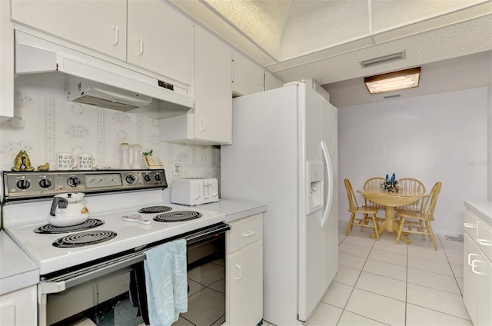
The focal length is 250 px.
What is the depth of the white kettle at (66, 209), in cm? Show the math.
Endpoints: (48, 214), (89, 214)
True size ≈ 19.5 cm
Size in pixels = 89 - 48 = 41 px
Depth = focal length * true size / size in pixels = 250 * 19.5 / 41 = 118.9 cm
